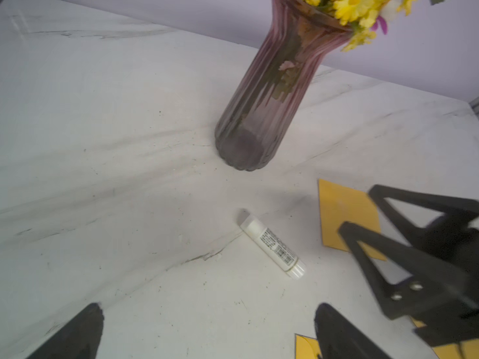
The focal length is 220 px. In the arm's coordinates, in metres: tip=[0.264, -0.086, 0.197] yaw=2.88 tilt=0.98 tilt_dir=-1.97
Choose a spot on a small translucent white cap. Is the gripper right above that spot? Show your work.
Small translucent white cap: at (296, 272)
Going straight down, the gripper lands at: (179, 318)
Error right in the picture ≈ 0.151 m
Error up in the picture ≈ 0.051 m
Picture right, in the arm's axes = (cos(yaw), sin(yaw)) = (cos(2.88), sin(2.88)) = (-0.966, 0.259)
Picture up, in the arm's axes = (-sin(yaw), cos(yaw)) = (-0.259, -0.966)
Move = error right * picture right + error up * picture up = 0.151 * (-0.966, 0.259) + 0.051 * (-0.259, -0.966) = (-0.159, -0.010) m
Goal = tip + move = (0.264, -0.086) + (-0.159, -0.010) = (0.105, -0.096) m
Distance to move = sqrt((-0.159)^2 + (-0.010)^2) = 0.159 m
Lined up (within 0.02 m)? 0.159 >= 0.02, so no
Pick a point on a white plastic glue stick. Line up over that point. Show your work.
White plastic glue stick: at (252, 226)
Going straight down, the gripper lands at: (179, 318)
Error right in the picture ≈ 0.087 m
Error up in the picture ≈ 0.101 m
Picture right, in the arm's axes = (cos(yaw), sin(yaw)) = (cos(2.88), sin(2.88)) = (-0.966, 0.259)
Picture up, in the arm's axes = (-sin(yaw), cos(yaw)) = (-0.259, -0.966)
Move = error right * picture right + error up * picture up = 0.087 * (-0.966, 0.259) + 0.101 * (-0.259, -0.966) = (-0.110, -0.075) m
Goal = tip + move = (0.264, -0.086) + (-0.110, -0.075) = (0.154, -0.161) m
Distance to move = sqrt((-0.110)^2 + (-0.075)^2) = 0.133 m
Lined up to begin with (within 0.02 m)? 0.133 >= 0.02, so no
